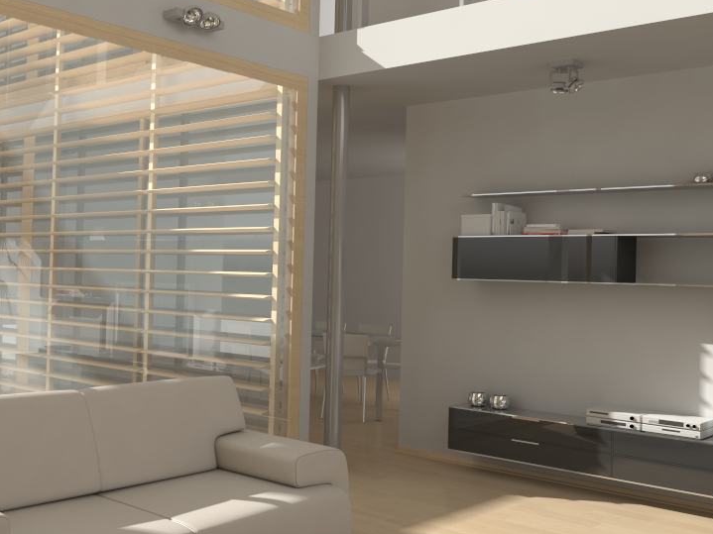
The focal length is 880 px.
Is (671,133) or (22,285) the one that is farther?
(671,133)

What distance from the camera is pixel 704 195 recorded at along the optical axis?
5474 mm

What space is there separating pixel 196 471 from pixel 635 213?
3.32 metres

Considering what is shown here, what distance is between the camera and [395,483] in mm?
5806

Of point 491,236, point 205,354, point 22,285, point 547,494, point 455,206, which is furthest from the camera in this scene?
point 455,206

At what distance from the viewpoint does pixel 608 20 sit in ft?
15.5

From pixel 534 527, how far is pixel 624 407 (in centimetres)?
125

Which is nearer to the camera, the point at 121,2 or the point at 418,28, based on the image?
the point at 121,2

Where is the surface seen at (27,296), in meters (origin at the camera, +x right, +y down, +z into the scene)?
(-1.66, 0.15, 4.36)

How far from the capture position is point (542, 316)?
6135 mm

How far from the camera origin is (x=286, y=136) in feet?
19.0

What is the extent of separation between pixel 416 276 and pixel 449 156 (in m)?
0.96

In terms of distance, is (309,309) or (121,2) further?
(309,309)

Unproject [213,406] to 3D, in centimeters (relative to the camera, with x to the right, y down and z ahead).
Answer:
(-69, 67, 420)

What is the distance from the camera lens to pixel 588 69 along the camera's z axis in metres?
5.61

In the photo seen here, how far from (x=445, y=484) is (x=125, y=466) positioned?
270cm

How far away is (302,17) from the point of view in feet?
19.4

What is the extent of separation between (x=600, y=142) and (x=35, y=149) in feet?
11.8

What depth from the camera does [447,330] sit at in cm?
662

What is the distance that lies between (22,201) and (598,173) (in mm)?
3644

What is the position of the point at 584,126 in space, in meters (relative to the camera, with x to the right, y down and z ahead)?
(1.53, -0.95, 5.97)

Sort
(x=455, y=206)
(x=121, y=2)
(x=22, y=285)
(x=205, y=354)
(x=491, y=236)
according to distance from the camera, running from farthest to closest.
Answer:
1. (x=455, y=206)
2. (x=491, y=236)
3. (x=205, y=354)
4. (x=121, y=2)
5. (x=22, y=285)

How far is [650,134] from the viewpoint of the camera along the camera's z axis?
5693 mm
